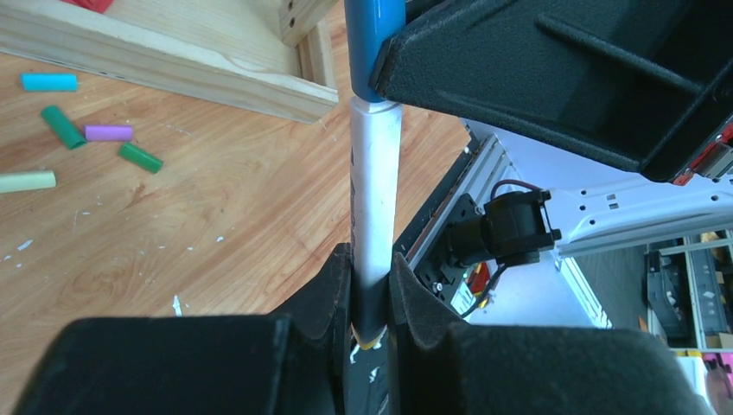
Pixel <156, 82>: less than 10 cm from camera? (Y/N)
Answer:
N
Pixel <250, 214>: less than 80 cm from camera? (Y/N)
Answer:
Y
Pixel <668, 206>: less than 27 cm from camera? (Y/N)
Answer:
N
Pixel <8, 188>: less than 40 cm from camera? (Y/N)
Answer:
Y
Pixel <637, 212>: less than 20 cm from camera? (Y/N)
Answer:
N
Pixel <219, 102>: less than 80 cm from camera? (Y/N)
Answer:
Y
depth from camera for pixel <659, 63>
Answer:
Along the camera's viewing axis, pixel <659, 63> is 9.4 cm out.
